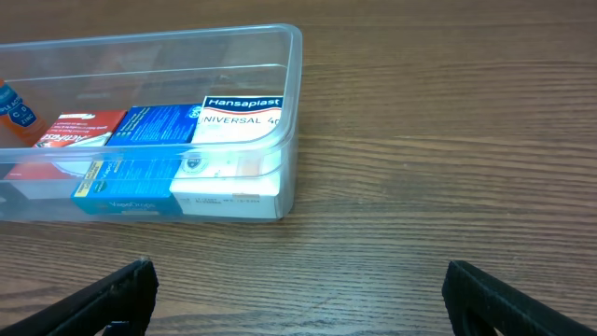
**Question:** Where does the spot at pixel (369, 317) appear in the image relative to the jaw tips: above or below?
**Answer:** below

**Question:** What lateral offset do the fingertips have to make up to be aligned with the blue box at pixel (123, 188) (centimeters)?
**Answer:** left 13.1 cm

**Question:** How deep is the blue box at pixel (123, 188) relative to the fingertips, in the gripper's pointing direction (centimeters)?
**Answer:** 12.8 cm

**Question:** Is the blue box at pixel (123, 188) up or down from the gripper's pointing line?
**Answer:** down

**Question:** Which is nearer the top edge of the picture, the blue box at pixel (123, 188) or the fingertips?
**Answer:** the blue box at pixel (123, 188)

